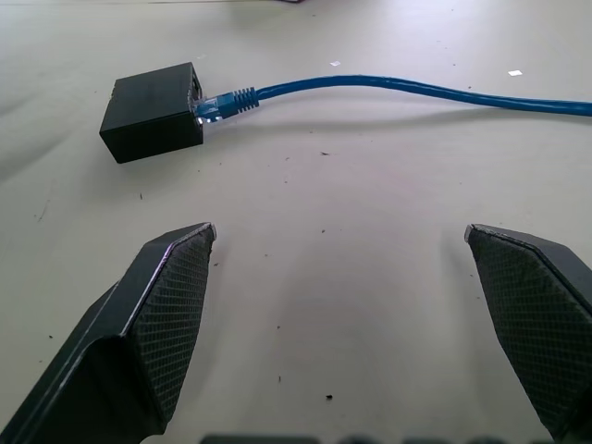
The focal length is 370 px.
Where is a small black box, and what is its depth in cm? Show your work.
Pixel: (149, 120)
Edge pixels: (101, 125), (193, 103)
Size in the image = sqrt((193 - 101)^2 + (125 - 103)^2) = 95 px
True size ≈ 4.1 cm
Distance = focal length * true size / size in the image = 370 * 4.1 / 95 = 16.0 cm
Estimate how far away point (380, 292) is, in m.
0.107
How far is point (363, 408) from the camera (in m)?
0.088
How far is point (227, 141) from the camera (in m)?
0.164
